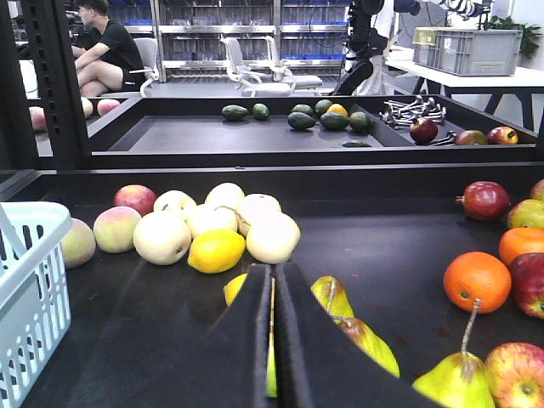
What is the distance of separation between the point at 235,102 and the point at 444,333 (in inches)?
50.15

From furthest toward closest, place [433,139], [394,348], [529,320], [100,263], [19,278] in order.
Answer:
[433,139], [100,263], [529,320], [394,348], [19,278]

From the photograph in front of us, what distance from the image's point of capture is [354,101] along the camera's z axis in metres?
1.63

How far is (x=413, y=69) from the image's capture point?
252.1 centimetres

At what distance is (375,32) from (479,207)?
186.6 centimetres

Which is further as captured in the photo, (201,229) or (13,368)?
(201,229)

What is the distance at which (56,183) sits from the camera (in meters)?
0.86

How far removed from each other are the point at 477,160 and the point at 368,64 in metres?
1.62

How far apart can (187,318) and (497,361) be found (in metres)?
0.35

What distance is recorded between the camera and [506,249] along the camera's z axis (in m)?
0.63

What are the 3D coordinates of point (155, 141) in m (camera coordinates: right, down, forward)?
(-0.350, -0.153, 1.293)

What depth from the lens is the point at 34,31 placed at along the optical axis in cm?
77.9

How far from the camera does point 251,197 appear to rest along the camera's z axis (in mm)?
738

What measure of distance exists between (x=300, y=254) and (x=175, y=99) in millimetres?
1109

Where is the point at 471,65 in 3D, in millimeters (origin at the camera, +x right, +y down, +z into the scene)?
(1000, -630, 2102)

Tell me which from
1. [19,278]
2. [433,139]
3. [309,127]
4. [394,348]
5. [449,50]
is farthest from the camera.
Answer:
[449,50]

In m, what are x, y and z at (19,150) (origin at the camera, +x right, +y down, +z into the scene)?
(-0.534, -0.087, 0.905)

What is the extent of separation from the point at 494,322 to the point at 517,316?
1.44 inches

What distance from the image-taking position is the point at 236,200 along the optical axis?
0.76 meters

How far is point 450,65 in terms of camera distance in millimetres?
2249

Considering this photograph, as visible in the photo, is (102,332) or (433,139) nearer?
(102,332)

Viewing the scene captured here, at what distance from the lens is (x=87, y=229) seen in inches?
26.21

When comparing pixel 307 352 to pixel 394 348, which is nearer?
pixel 307 352
